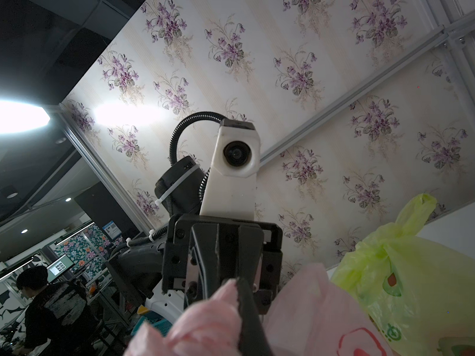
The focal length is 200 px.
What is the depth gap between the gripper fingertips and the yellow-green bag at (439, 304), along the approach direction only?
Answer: About 10.2 centimetres.
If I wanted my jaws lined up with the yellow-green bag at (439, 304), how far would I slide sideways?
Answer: Right: 26.6 centimetres.
